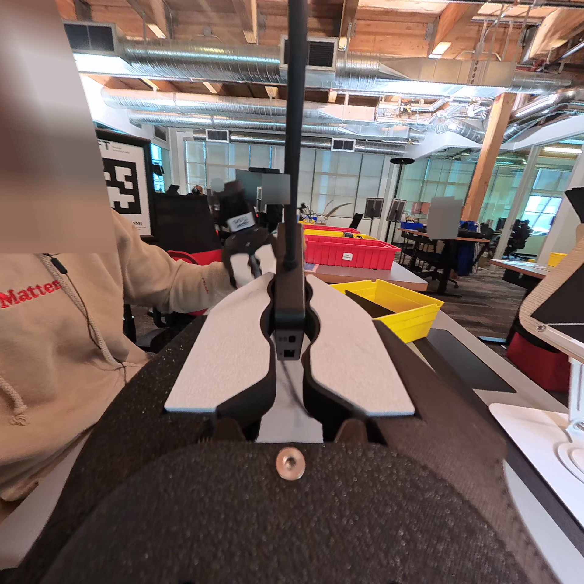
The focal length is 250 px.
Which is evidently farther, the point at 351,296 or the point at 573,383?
the point at 351,296

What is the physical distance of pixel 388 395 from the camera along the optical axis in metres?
0.067

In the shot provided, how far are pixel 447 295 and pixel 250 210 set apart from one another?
375.4cm

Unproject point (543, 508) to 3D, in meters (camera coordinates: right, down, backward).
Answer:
(0.287, 0.247, -0.279)

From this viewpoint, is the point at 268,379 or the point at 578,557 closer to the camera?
the point at 268,379

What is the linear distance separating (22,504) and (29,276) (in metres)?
0.238

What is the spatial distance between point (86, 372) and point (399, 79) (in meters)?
4.266

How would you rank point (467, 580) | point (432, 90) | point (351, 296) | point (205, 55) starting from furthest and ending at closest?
point (432, 90)
point (205, 55)
point (351, 296)
point (467, 580)

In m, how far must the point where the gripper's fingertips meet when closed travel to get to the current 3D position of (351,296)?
0.571

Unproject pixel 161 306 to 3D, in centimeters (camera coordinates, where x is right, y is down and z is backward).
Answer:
(-30.1, 3.3, -56.4)

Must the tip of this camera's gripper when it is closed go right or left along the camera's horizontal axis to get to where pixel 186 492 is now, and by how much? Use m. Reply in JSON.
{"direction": "left", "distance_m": 0.018}

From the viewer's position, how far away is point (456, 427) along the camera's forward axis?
0.060 metres

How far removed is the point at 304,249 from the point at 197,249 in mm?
606

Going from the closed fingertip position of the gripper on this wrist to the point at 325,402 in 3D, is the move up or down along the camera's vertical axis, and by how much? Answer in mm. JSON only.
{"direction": "down", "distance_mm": 39}

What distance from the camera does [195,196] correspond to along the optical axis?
1.341 metres

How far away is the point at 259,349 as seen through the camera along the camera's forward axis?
80 millimetres

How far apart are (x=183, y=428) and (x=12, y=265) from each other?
0.368 metres

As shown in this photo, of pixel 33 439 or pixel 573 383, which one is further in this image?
pixel 573 383

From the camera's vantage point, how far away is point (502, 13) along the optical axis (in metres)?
2.869

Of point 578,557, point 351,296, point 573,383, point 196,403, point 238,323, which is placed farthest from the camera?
point 351,296

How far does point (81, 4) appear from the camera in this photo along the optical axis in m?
3.299

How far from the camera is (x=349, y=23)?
2.946 m

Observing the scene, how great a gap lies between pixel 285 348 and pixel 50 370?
1.118 feet

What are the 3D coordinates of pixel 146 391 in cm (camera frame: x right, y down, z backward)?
(-3.9, 2.7, -6.7)

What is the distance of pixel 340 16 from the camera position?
3225 mm

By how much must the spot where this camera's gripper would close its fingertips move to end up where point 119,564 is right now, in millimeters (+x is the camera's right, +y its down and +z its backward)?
(-26, 50, 107)

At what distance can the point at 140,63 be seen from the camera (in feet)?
10.427
